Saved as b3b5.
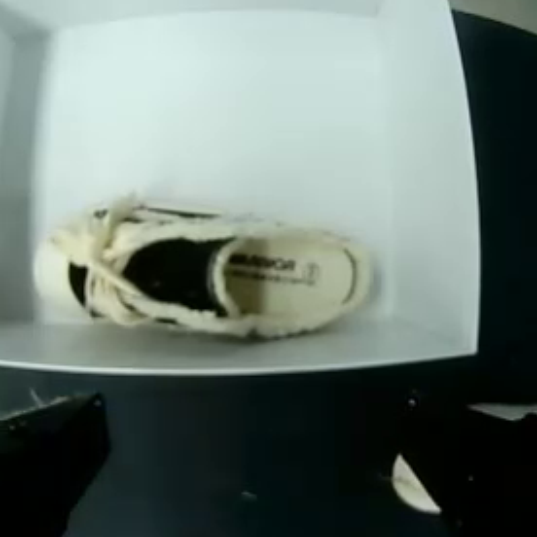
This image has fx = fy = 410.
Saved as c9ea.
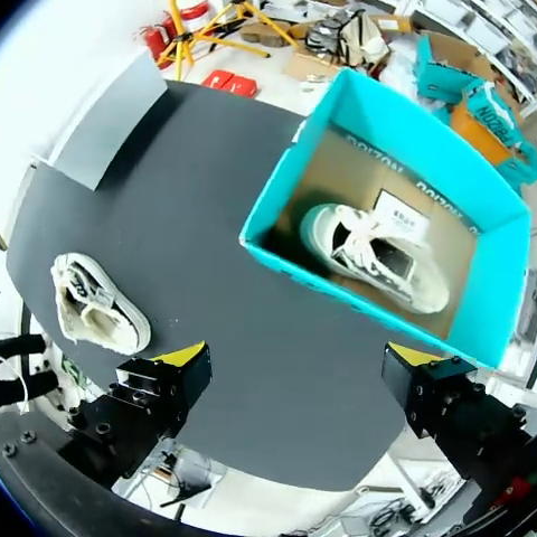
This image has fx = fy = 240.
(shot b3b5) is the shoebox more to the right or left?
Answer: left
